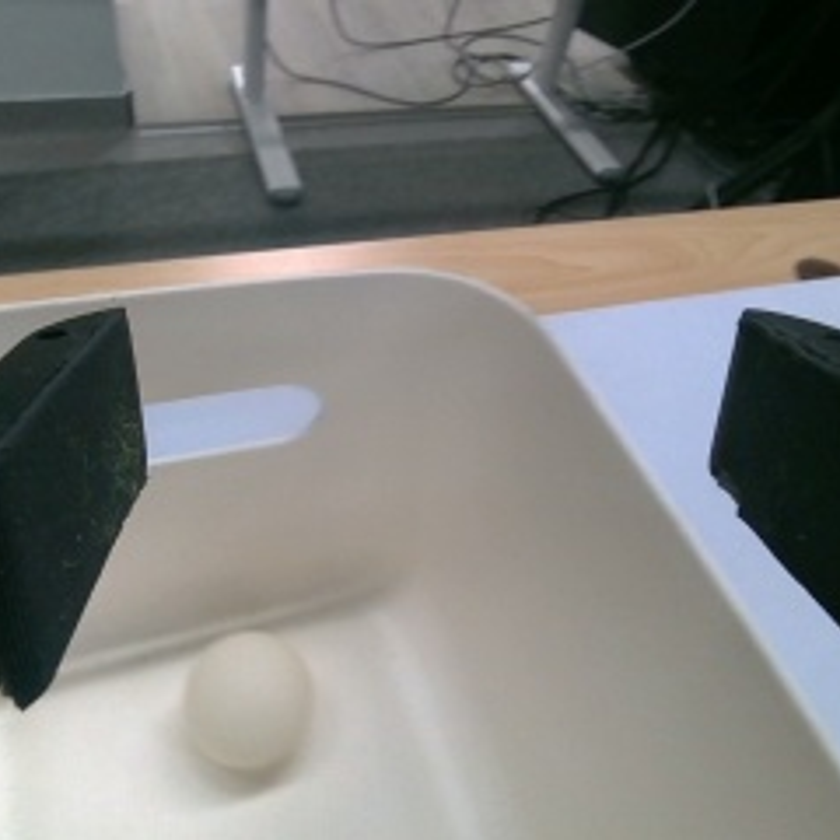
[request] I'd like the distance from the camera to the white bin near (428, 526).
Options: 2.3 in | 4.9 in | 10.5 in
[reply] 10.5 in
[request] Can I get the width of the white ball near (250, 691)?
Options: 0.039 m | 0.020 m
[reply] 0.039 m
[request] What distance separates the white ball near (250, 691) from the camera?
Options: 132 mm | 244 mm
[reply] 244 mm
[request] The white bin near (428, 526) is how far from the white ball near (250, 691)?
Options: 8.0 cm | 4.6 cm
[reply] 8.0 cm
